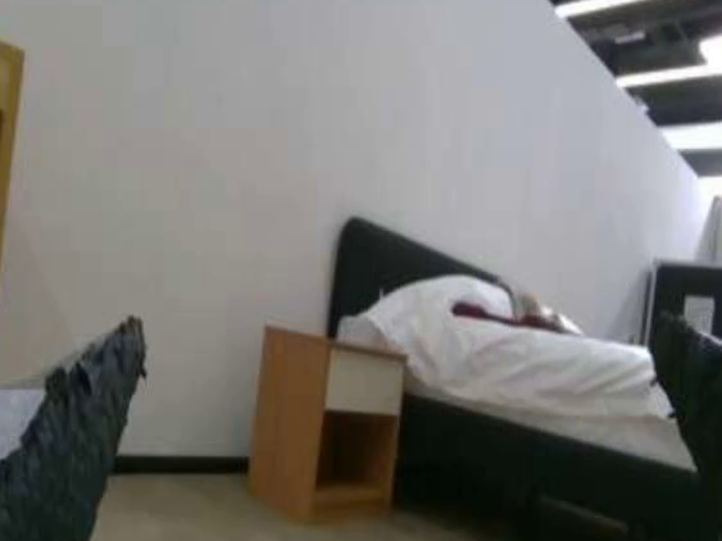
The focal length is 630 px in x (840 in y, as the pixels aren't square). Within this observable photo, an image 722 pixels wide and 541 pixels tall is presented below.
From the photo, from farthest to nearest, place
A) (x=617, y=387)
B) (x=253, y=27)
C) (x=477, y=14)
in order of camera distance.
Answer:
(x=477, y=14), (x=253, y=27), (x=617, y=387)

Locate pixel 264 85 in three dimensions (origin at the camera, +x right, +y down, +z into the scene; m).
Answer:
(-0.353, -0.503, 2.318)

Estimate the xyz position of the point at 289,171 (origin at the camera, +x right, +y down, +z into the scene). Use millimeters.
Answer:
(-276, -281, 2408)

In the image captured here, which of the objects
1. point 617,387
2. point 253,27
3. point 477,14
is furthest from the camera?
point 477,14

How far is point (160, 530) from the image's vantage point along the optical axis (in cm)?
157.1

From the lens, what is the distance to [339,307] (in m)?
2.61

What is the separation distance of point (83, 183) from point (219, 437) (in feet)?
2.67

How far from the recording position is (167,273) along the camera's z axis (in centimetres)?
208.3

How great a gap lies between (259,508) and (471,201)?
1.71m

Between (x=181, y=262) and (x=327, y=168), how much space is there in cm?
69.6

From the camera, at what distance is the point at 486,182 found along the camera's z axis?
324.5 cm

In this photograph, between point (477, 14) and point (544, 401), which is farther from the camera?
point (477, 14)

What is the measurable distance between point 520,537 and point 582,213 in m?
2.15

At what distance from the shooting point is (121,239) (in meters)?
1.97

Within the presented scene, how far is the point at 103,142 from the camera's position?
1.92 m

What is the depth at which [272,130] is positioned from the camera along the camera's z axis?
7.716 ft

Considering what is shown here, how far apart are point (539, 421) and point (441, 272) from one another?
1.09m

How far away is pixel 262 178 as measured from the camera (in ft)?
7.64

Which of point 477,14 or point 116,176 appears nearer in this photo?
point 116,176

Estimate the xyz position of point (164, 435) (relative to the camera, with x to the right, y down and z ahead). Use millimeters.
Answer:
(-673, 423, 2093)

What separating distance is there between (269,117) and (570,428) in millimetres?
1328

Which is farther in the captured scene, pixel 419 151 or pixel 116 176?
pixel 419 151

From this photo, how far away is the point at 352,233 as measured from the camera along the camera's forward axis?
8.535 ft
